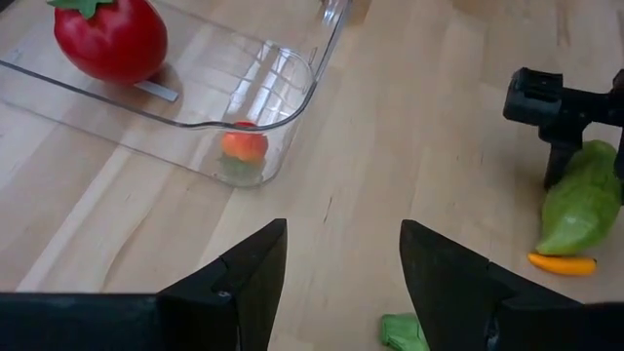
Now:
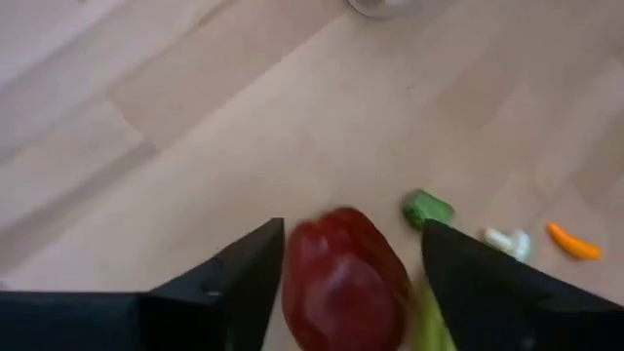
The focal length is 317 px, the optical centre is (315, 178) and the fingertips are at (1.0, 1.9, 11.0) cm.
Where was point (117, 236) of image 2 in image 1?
out of view
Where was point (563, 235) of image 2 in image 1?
[542, 262]
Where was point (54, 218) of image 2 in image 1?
out of view
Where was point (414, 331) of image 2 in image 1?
out of view
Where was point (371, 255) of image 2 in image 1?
out of view
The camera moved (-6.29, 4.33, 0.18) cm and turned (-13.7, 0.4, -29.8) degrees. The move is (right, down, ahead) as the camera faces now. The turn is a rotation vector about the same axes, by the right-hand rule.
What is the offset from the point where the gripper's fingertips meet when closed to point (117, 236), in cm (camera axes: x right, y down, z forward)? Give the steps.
In image 1: out of view, so can't triangulate
Estimated depth ≈ 18.5 cm
Right of the camera = (x − centre x) × depth ÷ focal length = (117 − 315) × 18.5 ÷ 317 = -11.6 cm
Down from the camera = (y − centre y) × depth ÷ focal length = (236 − 178) × 18.5 ÷ 317 = 3.4 cm
Offset = (right, down, depth) − fingertips = (-11.6, 3.4, 18.5) − (1.0, 1.9, 11.0) = (-12.6, 1.5, 7.5) cm
Between the fingers? no
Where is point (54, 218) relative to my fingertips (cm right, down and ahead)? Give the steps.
In image 1: out of view, so can't triangulate
Estimated depth ≈ 17.6 cm
Right of the camera ≈ -14.7 cm
Down from the camera ≈ 2.3 cm
Offset = (right, down, depth) − fingertips = (-14.7, 2.3, 17.6) − (1.0, 1.9, 11.0) = (-15.7, 0.4, 6.6) cm
Between the fingers? no
